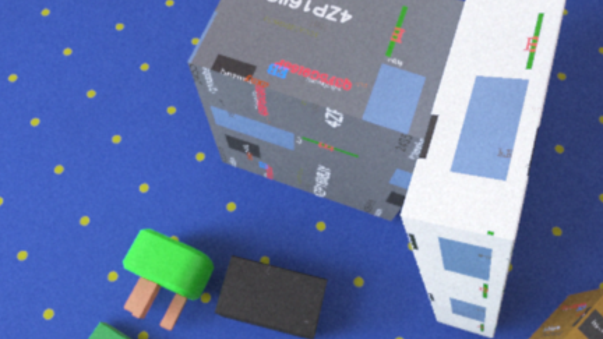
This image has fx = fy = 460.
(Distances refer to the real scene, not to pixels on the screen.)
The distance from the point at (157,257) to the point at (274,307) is 0.063 meters.
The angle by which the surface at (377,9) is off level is 0 deg.
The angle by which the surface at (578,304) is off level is 90 deg.
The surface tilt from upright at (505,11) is 69 deg.
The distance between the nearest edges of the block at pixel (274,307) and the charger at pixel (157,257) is 0.010 meters.
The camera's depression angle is 68 deg.
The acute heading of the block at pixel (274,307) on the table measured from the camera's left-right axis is 14 deg.
